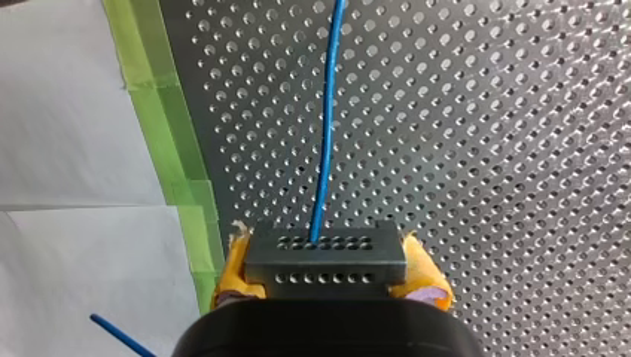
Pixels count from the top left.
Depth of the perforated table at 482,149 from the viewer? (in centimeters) 40.5 centimeters.
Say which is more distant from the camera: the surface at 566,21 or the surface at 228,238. The surface at 228,238.
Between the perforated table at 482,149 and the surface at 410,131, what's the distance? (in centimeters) 6.8 centimeters.
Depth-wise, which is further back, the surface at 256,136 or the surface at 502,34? The surface at 256,136.
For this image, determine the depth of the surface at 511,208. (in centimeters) 42.6 centimeters.
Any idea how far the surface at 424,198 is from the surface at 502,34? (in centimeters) 15.6 centimeters.
